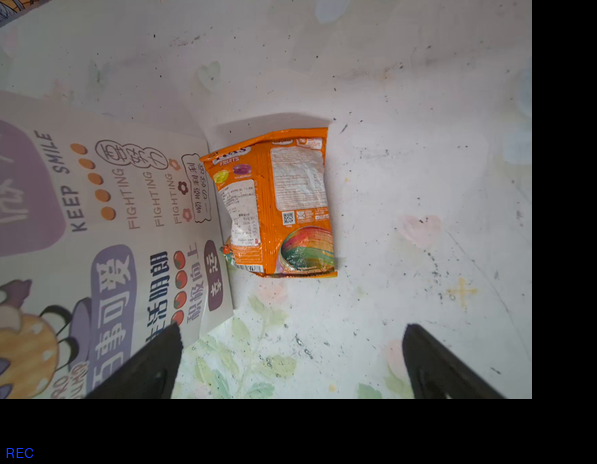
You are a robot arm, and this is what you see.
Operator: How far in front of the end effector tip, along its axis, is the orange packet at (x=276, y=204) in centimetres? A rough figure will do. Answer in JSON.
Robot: {"value_cm": 13}
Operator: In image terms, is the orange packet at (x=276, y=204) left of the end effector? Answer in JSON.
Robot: {"value": true}
